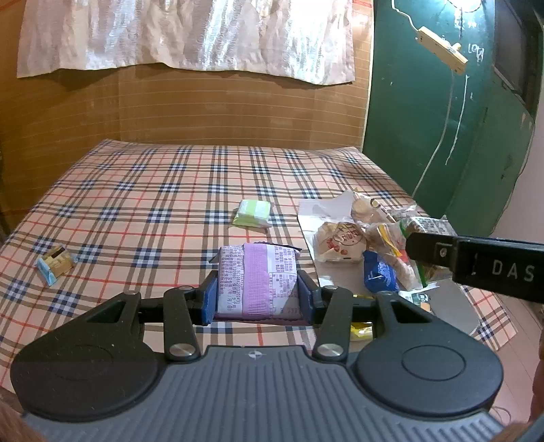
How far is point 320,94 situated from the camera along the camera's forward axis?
3.010 feet

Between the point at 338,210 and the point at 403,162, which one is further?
the point at 403,162

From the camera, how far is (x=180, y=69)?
716mm

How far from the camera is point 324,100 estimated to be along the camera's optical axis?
938 mm

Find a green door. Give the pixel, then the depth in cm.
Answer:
(442, 119), 65.0 cm

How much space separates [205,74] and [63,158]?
627mm

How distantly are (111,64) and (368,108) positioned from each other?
1.08m

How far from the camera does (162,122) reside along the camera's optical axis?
2.596 ft

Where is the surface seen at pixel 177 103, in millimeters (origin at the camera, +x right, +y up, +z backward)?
(-298, 383, -774)

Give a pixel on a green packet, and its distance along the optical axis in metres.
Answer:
[253, 213], 0.414 metres

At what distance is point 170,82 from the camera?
0.73 meters

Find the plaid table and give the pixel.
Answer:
(136, 190)

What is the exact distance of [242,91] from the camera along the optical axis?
32.55 inches

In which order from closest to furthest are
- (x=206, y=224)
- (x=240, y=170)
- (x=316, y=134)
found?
(x=206, y=224), (x=240, y=170), (x=316, y=134)

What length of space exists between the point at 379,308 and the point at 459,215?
97.0cm

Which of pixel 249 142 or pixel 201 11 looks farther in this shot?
pixel 249 142

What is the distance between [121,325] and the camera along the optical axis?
6.4 centimetres

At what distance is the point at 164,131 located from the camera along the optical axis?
81.1 centimetres

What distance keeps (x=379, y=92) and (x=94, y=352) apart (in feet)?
3.90

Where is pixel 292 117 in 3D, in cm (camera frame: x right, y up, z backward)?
(11.8, 38.1, -93.8)
